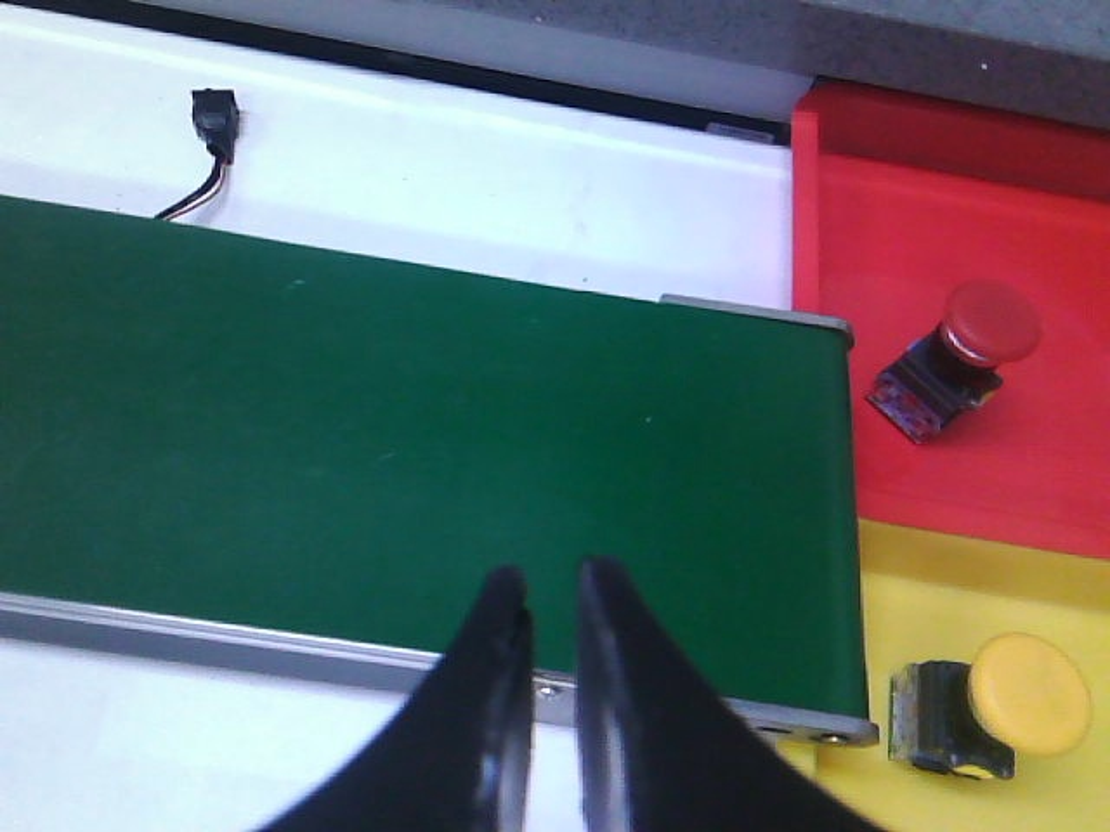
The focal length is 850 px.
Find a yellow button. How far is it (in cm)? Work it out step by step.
Position in the image: (1031, 697)
Endpoints: (970, 694), (1088, 694)
Apparent size = 1088 - 970 = 118 px
Real size ≈ 3.7 cm
Depth = focal length · real size / apparent size = 850 · 3.7 / 118 = 26.7 cm
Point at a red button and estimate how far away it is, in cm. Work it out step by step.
Position in the image: (992, 325)
Endpoints: (942, 322), (1039, 322)
Apparent size = 1039 - 942 = 97 px
Real size ≈ 3.7 cm
Depth = focal length · real size / apparent size = 850 · 3.7 / 97 = 32.4 cm
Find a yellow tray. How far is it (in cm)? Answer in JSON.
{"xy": [942, 593], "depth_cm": 36.2}
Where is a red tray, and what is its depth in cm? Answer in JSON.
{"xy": [923, 195], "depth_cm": 47.7}
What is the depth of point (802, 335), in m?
0.336
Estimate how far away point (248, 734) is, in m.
0.313
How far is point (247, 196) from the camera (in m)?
0.427
